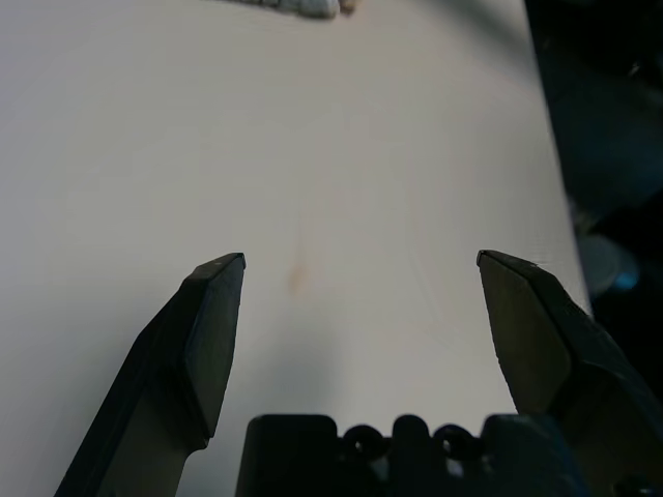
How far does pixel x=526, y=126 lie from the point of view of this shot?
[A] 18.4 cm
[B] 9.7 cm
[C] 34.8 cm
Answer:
C
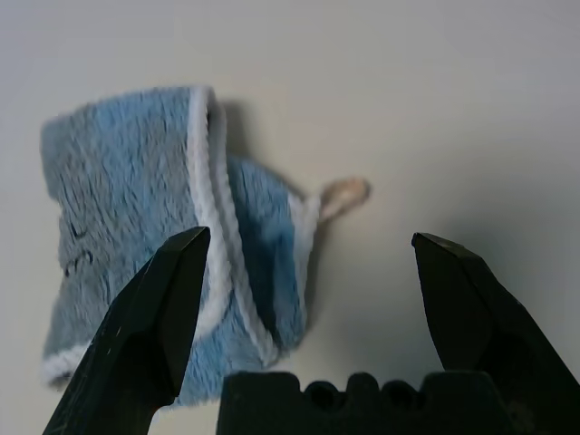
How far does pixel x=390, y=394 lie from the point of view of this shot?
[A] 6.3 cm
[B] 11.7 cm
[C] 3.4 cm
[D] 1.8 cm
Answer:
A
